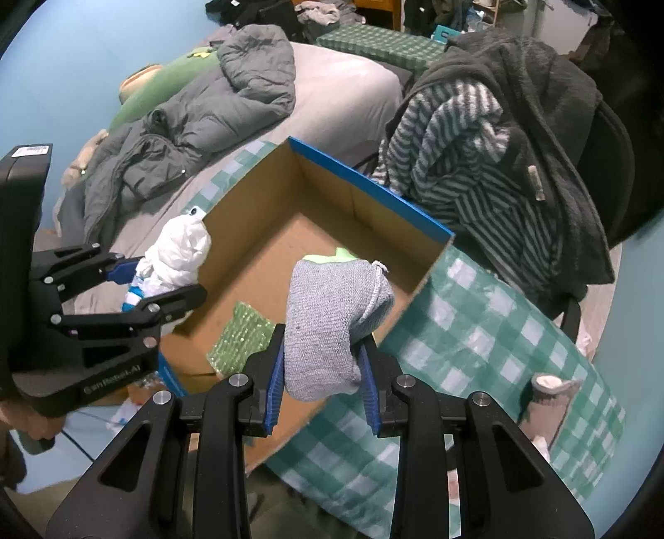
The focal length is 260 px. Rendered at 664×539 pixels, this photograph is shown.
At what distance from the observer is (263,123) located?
2.516ft

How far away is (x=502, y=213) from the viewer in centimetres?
40.7

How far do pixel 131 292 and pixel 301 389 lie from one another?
132 mm

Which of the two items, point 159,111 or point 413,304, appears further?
point 159,111

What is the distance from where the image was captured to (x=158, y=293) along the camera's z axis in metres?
0.14

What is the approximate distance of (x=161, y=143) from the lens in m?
0.73

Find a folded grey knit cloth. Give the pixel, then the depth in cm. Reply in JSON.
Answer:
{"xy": [328, 324], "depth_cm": 9.7}

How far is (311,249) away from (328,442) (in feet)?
0.85

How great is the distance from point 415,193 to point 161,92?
1.36 meters

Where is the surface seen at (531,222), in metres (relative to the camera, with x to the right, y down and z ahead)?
(0.393, -0.085, 0.354)

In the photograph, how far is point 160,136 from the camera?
73.8 centimetres

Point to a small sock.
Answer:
[552,394]

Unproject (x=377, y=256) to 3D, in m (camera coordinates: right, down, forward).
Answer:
(0.073, -0.016, 0.329)

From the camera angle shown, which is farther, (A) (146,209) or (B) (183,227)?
(A) (146,209)

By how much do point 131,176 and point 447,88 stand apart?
98.9 centimetres

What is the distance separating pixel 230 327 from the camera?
325mm

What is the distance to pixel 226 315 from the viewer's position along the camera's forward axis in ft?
1.14

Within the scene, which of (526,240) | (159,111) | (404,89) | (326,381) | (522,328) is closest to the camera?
(326,381)

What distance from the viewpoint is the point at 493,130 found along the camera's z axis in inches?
10.72
